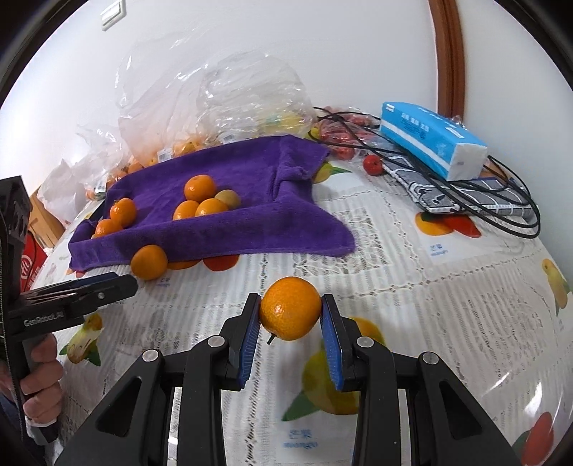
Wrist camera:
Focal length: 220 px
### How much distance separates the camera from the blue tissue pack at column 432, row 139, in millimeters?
Around 207 millimeters

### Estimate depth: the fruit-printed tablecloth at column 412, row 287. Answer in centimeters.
Around 14.0 centimeters

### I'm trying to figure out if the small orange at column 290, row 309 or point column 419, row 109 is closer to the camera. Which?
The small orange at column 290, row 309

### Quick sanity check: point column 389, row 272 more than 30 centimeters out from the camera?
No

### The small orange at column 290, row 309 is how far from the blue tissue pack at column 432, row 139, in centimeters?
Around 25.7 centimeters

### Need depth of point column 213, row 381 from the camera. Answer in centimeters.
Around 5.8 centimeters

